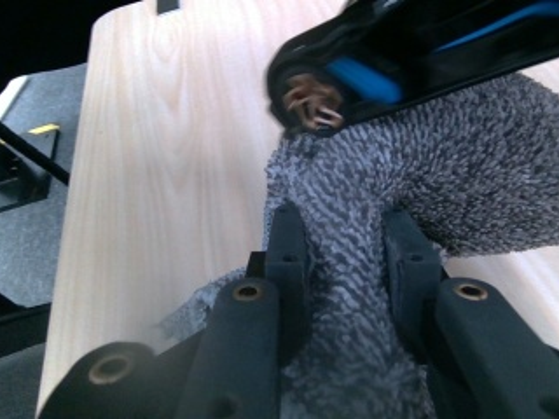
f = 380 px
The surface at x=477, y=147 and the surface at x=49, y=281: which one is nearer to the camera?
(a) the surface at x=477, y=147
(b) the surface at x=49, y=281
a
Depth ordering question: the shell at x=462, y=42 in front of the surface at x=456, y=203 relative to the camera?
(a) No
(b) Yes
b
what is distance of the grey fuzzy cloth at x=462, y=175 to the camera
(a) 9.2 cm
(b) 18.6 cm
a
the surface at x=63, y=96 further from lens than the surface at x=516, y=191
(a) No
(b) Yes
b
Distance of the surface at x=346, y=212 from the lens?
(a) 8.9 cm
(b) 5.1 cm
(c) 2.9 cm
a
